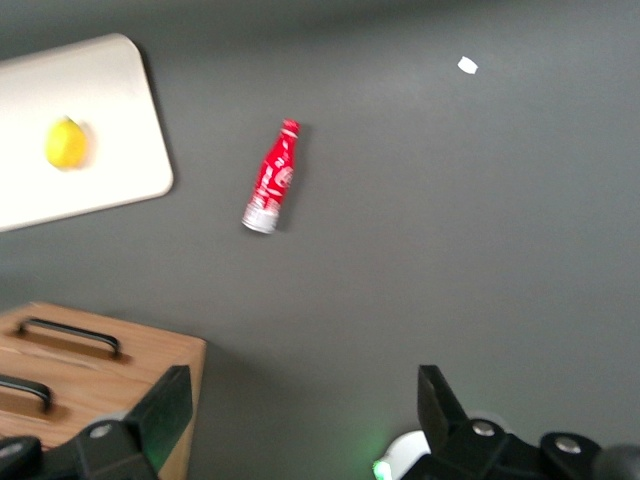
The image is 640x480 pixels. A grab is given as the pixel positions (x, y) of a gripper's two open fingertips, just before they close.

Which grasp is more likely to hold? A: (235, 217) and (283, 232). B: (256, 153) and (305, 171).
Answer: B

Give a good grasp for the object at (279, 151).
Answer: [[256, 169], [295, 182]]

